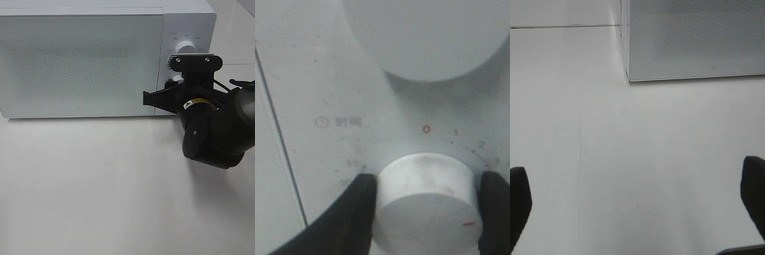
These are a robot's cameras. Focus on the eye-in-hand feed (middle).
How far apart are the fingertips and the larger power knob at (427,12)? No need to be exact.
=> 0.07 m.
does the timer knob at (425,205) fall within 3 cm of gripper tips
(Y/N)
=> Y.
